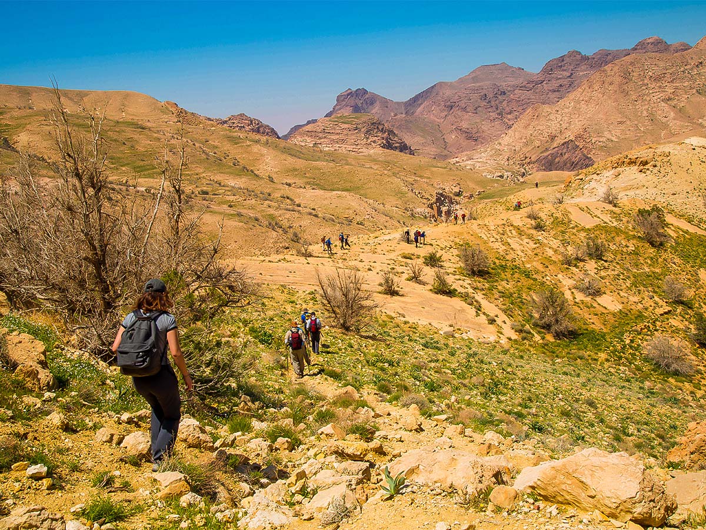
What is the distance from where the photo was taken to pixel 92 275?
6809 mm

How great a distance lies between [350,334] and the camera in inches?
571

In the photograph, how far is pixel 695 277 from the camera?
26.7 m

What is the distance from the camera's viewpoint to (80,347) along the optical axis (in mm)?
6473

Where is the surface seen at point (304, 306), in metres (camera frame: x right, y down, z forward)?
(-2.01, 1.71, 16.67)

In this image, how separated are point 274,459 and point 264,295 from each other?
37.7 ft

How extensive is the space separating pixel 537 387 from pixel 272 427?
31.7ft

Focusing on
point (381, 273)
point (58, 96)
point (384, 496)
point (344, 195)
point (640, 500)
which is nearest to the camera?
point (640, 500)

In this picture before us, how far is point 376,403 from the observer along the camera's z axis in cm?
862

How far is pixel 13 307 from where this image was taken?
25.0ft

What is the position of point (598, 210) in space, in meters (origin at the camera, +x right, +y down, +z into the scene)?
(20.74, -4.60, 34.06)

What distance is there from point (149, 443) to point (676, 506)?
17.9 ft

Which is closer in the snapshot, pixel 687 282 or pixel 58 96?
pixel 58 96

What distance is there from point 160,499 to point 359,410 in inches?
169

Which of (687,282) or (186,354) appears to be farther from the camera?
(687,282)

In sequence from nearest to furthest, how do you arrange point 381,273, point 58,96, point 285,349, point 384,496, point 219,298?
point 384,496
point 58,96
point 219,298
point 285,349
point 381,273

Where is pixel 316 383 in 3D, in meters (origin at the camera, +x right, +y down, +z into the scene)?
(-0.85, 2.75, 9.37)

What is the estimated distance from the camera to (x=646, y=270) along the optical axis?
27328 millimetres

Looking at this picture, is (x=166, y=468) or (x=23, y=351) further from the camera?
(x=23, y=351)

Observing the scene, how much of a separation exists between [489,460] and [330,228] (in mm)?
41796

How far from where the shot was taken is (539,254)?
28938mm

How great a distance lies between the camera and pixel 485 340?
18.7 m

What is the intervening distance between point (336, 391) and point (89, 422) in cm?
499
